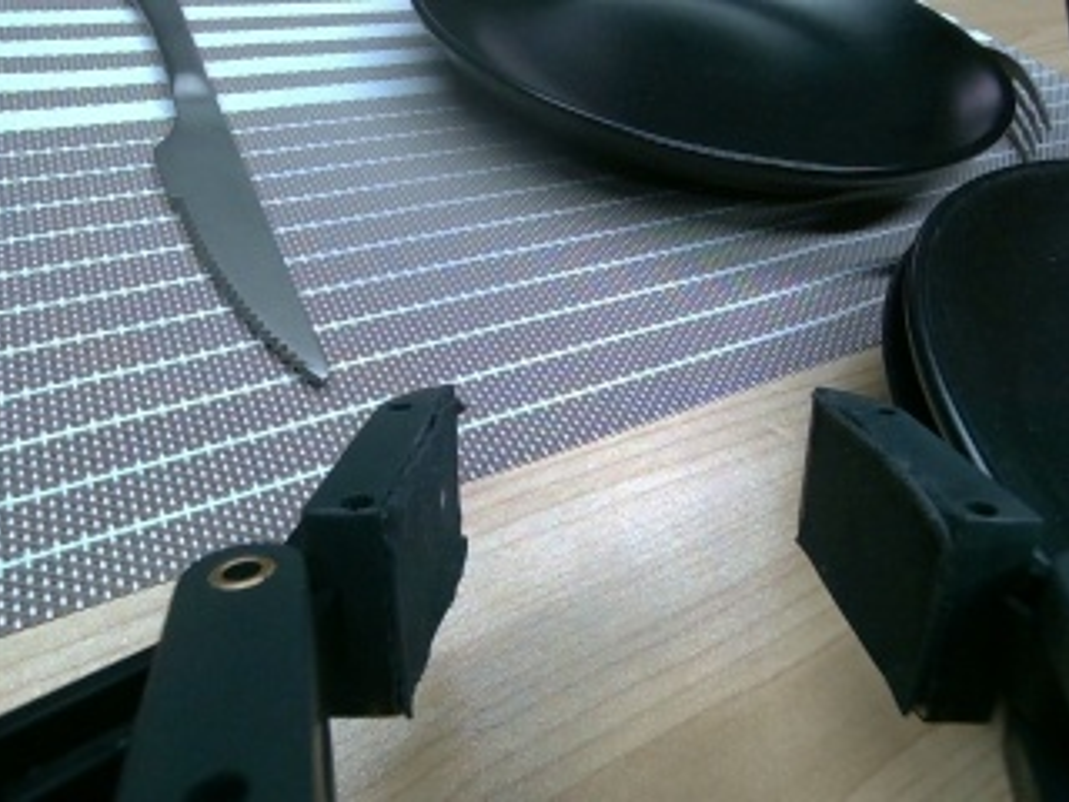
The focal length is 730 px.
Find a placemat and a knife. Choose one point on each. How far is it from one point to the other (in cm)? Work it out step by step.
Placemat: pixel (572, 289), depth ≈ 18.3 cm
Knife: pixel (205, 175), depth ≈ 18.9 cm
Offset across the image ≈ 10.1 cm
Depth offset = 18.9 − 18.3 = 0.6 cm
Total distance = √(offset across the image² + depth offset²) = √(10.1² + 0.6²) = 10.1 cm
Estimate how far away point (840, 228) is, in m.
0.221
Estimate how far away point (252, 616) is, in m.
0.061
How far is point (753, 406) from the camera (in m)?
0.165
